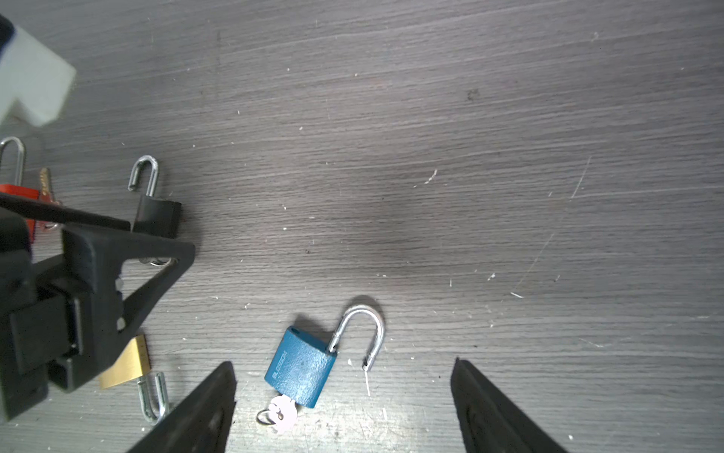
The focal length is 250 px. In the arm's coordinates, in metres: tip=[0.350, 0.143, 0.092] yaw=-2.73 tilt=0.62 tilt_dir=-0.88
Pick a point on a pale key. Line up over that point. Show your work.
Pale key: pixel (282, 413)
Going straight down, the gripper lands at: (366, 323)
Offset right in the picture ~ -0.056 m
Offset up in the picture ~ -0.054 m
Picture right, in the arm's axes = (cos(yaw), sin(yaw)) = (cos(-2.73), sin(-2.73)) = (-0.916, -0.400)
Picture up, in the arm's axes = (-sin(yaw), cos(yaw)) = (0.400, -0.916)
Move = offset right * picture right + offset up * picture up = -0.056 * (-0.916, -0.400) + (-0.054) * (0.400, -0.916) = (0.030, 0.072) m
Goal = tip + move = (0.350, 0.143) + (0.030, 0.072) = (0.380, 0.215) m
Distance to move = sqrt(0.030**2 + 0.072**2) = 0.078 m
Lined up to begin with (within 0.02 m)? 0.078 >= 0.02, so no
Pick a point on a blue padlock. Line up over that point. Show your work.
Blue padlock: pixel (300, 366)
Going straight down, the gripper lands at: (366, 323)
Offset right in the picture ~ -0.041 m
Offset up in the picture ~ -0.022 m
Picture right, in the arm's axes = (cos(yaw), sin(yaw)) = (cos(-2.73), sin(-2.73)) = (-0.916, -0.400)
Picture up, in the arm's axes = (-sin(yaw), cos(yaw)) = (0.400, -0.916)
Move = offset right * picture right + offset up * picture up = -0.041 * (-0.916, -0.400) + (-0.022) * (0.400, -0.916) = (0.029, 0.037) m
Goal = tip + move = (0.350, 0.143) + (0.029, 0.037) = (0.379, 0.180) m
Distance to move = sqrt(0.029**2 + 0.037**2) = 0.047 m
Lined up to begin with (within 0.02 m)? 0.047 >= 0.02, so no
